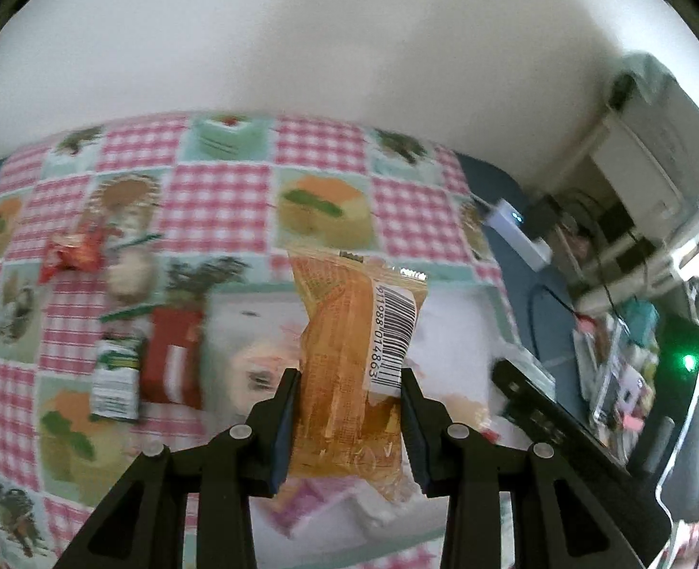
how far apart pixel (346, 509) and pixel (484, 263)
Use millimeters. 321mm
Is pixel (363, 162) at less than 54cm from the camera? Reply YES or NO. YES
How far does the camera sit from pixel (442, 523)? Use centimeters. 19.1cm
